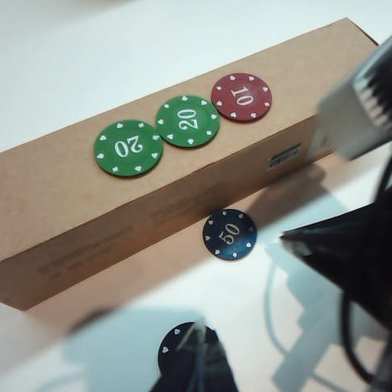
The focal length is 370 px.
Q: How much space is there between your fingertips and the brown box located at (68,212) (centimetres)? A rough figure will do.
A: 13 centimeters
